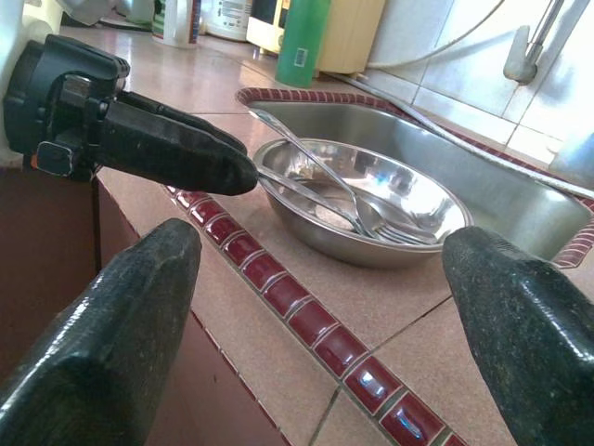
The distance from the camera to pixel (370, 346) is 16.9 centimeters.
Pixel (484, 352) and pixel (306, 381) are 10.9 centimeters apart.
The distance from the camera to pixel (116, 70) is 16.3 centimeters.
